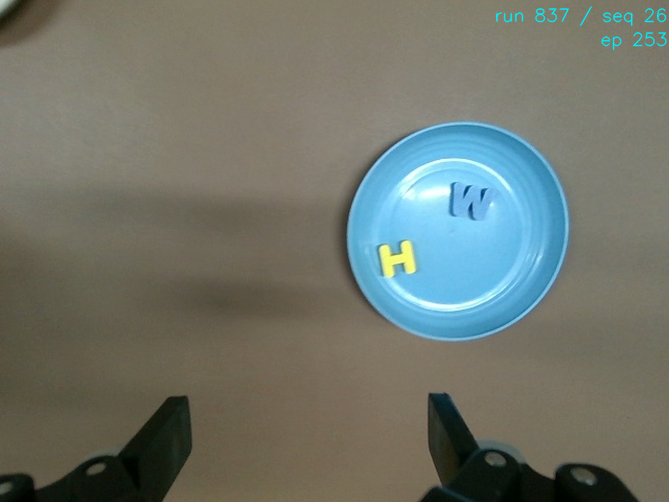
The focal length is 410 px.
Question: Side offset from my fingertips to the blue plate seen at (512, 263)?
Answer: 18.0 cm right

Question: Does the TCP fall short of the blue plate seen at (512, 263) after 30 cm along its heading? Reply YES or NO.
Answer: NO

